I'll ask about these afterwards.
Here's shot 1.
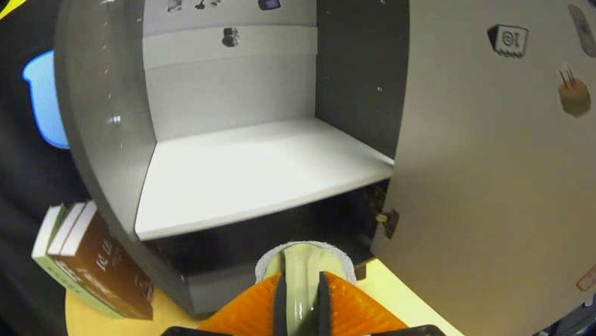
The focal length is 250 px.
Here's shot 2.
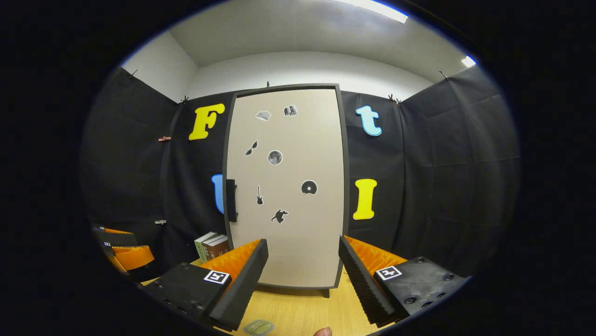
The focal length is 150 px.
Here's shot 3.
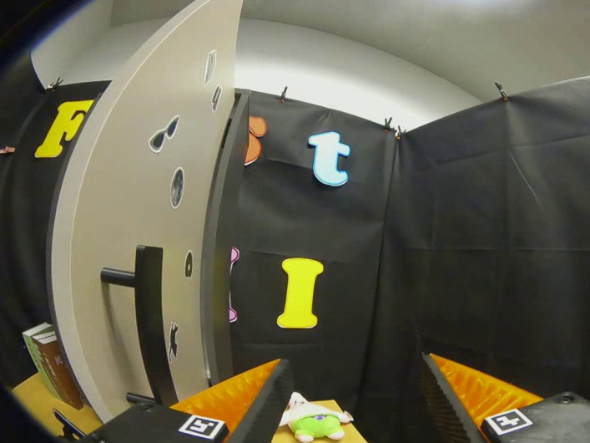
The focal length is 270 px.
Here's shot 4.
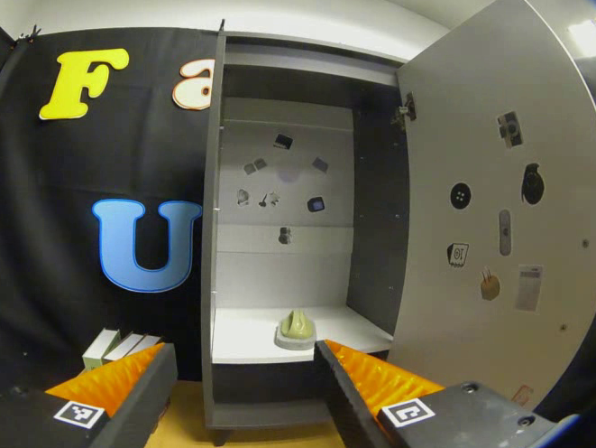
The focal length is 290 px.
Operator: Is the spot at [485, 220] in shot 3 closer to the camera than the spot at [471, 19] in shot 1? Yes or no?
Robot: no
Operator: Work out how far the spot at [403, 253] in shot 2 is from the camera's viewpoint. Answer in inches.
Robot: 29.5 inches
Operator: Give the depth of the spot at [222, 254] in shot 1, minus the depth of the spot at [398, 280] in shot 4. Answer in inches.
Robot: -6.5 inches
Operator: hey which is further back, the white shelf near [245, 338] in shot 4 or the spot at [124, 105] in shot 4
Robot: the spot at [124, 105] in shot 4
